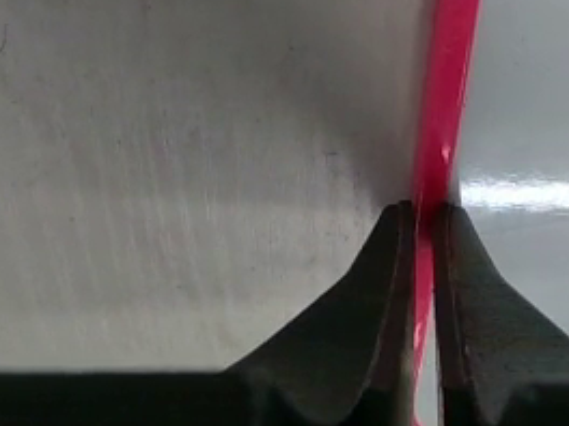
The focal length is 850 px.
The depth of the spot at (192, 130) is 0.14m.
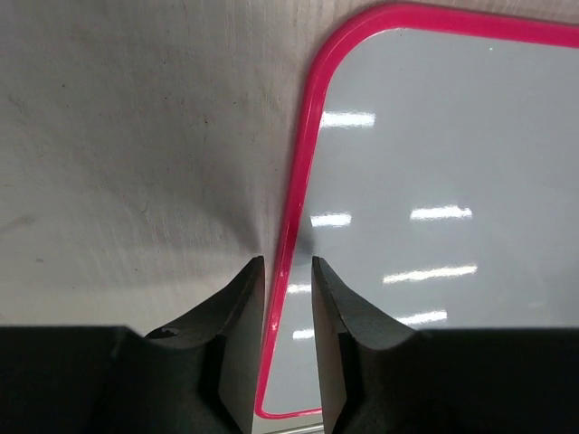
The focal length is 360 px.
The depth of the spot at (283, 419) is 0.29m.
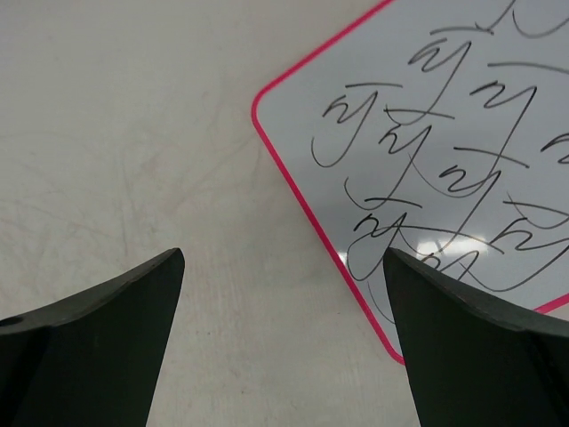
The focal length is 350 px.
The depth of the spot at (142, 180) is 0.39m.
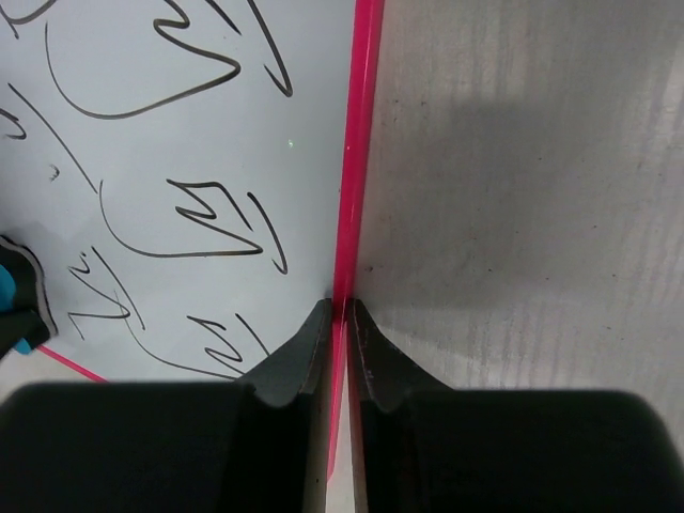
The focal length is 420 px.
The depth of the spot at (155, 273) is 0.18m.
